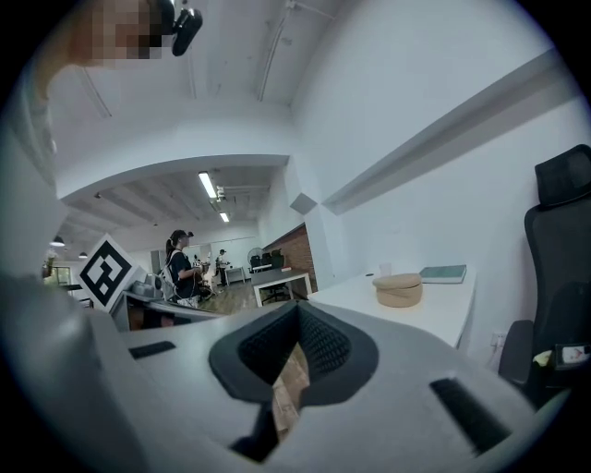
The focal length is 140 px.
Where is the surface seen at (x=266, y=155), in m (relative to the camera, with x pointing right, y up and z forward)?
(-0.334, 0.848, 1.418)

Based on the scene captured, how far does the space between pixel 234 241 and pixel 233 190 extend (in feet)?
9.878

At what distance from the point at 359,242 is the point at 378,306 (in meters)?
0.735

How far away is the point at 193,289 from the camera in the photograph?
136.9 cm

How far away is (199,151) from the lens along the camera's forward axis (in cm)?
114.9

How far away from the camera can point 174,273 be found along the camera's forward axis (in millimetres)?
1292

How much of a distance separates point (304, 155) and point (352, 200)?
76.5 cm

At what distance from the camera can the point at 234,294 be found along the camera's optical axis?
13.508ft

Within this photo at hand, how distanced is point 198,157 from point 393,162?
1.725m

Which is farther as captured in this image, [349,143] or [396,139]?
[349,143]

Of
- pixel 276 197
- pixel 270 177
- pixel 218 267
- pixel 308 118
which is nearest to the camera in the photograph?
pixel 308 118

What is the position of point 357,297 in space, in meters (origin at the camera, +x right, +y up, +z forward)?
(0.325, -0.350, 0.658)

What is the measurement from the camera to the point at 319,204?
1399mm

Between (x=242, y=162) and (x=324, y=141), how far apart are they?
0.929 meters

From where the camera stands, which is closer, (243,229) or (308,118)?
(308,118)

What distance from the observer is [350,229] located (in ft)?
4.168

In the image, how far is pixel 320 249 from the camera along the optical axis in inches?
57.74

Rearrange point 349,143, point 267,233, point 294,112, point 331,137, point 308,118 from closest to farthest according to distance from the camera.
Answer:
point 349,143 → point 331,137 → point 308,118 → point 294,112 → point 267,233

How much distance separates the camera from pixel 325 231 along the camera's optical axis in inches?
53.47

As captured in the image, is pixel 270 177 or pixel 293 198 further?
pixel 270 177

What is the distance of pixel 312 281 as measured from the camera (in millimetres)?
2208

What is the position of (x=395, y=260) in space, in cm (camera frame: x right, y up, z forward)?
(70.9, -20.3, 85.8)

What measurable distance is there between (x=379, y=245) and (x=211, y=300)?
4.754 meters
